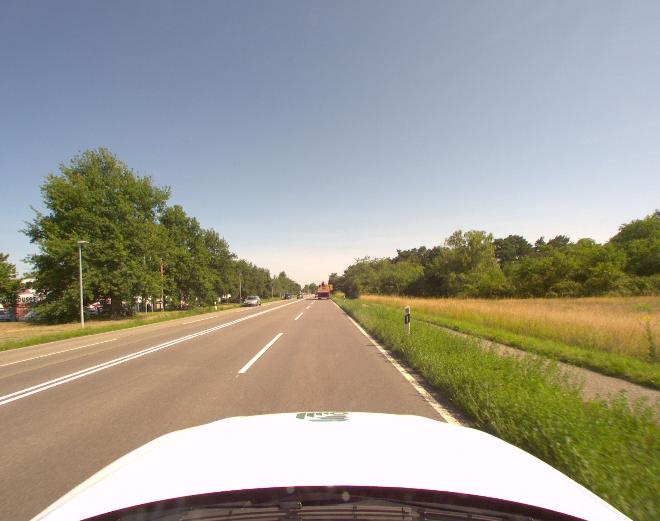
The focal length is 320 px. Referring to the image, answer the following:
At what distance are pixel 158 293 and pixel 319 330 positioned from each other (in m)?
21.9

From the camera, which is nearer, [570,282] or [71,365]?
[71,365]

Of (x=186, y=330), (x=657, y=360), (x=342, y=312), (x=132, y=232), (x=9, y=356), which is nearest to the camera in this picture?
(x=657, y=360)

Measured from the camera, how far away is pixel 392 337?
900 centimetres

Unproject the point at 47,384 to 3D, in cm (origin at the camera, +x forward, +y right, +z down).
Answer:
(526, -494, 214)

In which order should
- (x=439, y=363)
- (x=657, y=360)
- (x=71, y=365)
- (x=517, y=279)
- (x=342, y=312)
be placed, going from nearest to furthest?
(x=439, y=363) < (x=657, y=360) < (x=71, y=365) < (x=342, y=312) < (x=517, y=279)

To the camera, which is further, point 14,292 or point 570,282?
point 570,282

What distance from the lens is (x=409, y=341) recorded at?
7324 millimetres

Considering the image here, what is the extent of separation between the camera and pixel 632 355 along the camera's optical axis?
6.56m

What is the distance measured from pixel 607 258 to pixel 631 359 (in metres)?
38.4

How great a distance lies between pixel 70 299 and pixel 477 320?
3007 centimetres

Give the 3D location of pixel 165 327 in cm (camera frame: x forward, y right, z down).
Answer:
(1666, -884, 355)

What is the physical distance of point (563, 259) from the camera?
36.9m

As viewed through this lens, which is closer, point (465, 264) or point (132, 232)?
point (132, 232)

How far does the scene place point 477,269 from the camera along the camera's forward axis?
47672 mm

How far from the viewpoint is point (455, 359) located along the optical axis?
5.36 metres

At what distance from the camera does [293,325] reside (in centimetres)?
1470

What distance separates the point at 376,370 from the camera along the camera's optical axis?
6.10 meters

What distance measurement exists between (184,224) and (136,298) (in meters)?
18.3

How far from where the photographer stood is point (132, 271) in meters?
27.6

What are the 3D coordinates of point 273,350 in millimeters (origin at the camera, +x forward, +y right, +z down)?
(8228, -1485, 2352)

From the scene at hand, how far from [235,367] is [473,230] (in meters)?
52.0

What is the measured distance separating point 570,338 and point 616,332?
3.74 ft
